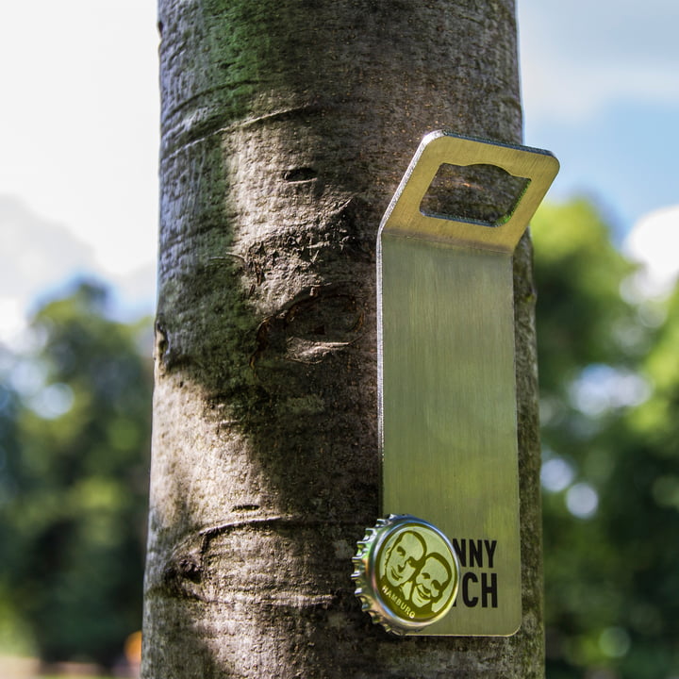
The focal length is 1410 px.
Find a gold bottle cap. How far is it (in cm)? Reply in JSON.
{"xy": [405, 573], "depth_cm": 36.6}
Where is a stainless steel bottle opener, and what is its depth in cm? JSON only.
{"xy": [453, 388], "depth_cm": 38.9}
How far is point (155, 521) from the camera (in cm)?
41.7
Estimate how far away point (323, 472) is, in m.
0.379
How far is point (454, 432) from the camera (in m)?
0.387
